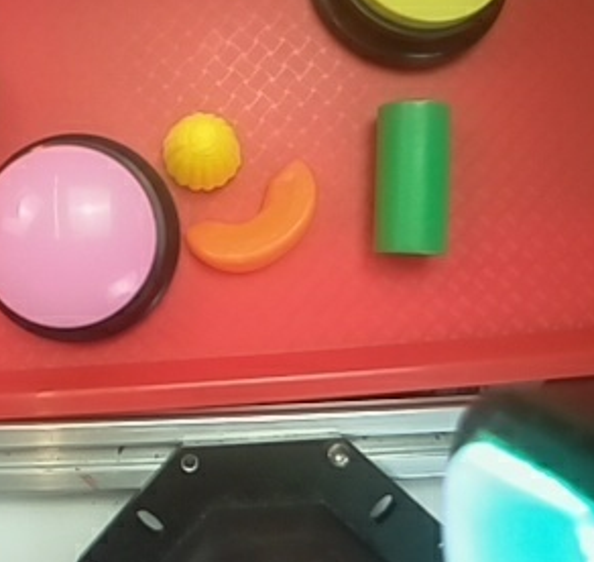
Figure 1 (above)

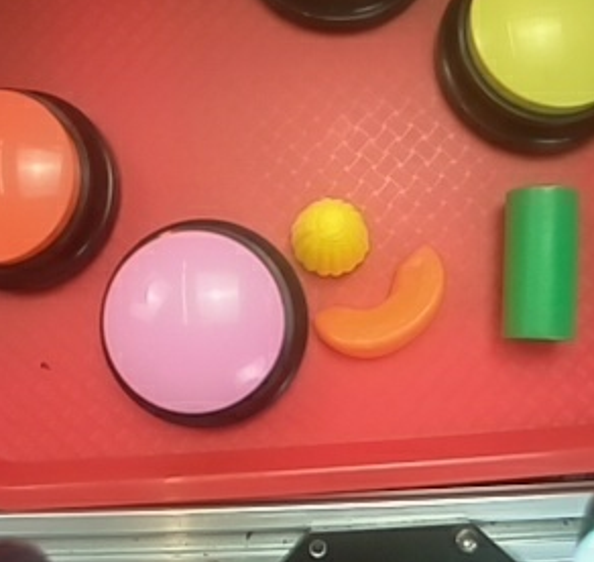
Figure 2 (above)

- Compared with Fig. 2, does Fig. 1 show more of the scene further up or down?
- down
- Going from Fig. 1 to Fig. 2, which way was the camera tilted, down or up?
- up
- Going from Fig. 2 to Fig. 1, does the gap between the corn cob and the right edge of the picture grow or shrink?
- grow
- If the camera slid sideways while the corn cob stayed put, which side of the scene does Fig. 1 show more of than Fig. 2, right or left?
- right
